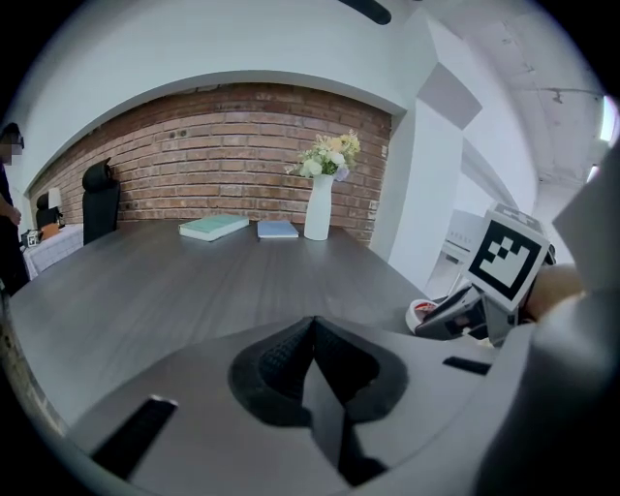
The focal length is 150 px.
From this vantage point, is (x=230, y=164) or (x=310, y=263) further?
(x=230, y=164)

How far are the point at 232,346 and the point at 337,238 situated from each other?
1.801ft

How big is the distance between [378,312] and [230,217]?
64.3cm

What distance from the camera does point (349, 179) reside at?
2.269 feet

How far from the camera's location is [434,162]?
0.522m

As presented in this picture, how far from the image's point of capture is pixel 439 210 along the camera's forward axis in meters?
0.626

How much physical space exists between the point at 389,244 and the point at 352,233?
217 millimetres

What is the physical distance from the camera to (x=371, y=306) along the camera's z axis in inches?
9.36

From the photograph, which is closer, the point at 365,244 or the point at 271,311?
the point at 271,311

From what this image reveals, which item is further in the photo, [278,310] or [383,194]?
[383,194]

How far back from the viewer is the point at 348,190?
0.713 metres

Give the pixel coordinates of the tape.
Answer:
(423, 313)

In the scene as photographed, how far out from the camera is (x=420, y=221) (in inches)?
24.83

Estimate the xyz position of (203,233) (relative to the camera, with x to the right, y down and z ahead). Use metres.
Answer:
(-0.345, -0.046, 0.406)

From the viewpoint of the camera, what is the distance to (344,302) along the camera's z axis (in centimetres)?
24.2

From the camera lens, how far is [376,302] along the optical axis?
0.816 ft

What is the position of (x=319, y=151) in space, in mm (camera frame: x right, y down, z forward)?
(23, -295, 397)

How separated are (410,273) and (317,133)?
2.945 ft
